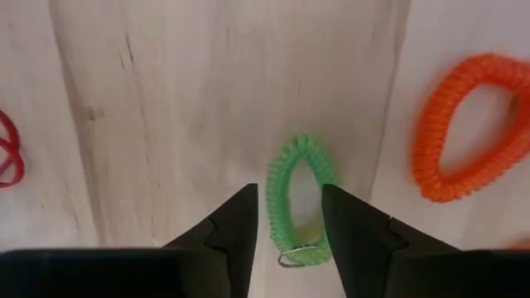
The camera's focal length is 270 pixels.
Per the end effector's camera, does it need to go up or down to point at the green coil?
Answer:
up
